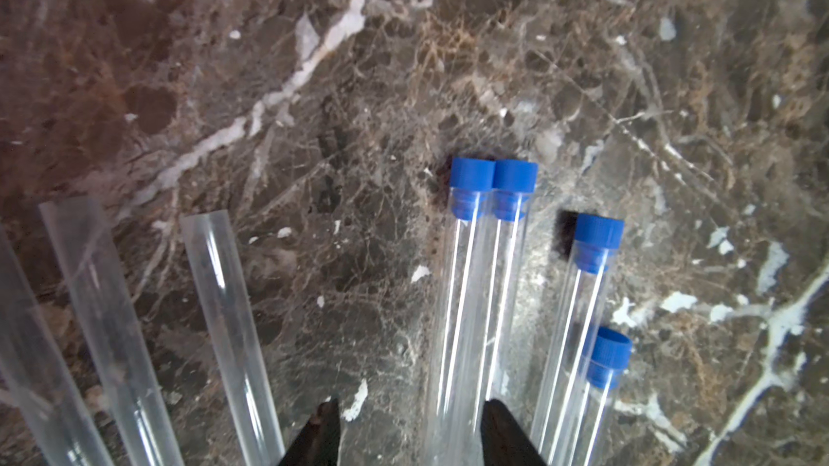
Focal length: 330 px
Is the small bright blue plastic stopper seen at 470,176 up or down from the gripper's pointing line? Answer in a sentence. In the end effector's frame, the vertical direction toward the small bright blue plastic stopper seen at 470,176 is up.
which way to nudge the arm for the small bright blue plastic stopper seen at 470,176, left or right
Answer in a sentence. From the hand's current position, the small bright blue plastic stopper seen at 470,176 is to the right.
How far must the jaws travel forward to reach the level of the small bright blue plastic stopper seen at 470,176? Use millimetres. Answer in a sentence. Along where the gripper points, the separation between its tips and the small bright blue plastic stopper seen at 470,176 is 47 millimetres.
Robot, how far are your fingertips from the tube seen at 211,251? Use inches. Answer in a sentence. The tube seen at 211,251 is located 3.6 inches from the end effector's fingertips.
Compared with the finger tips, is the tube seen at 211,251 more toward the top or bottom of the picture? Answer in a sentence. The tube seen at 211,251 is closer to the top edge than the finger tips.
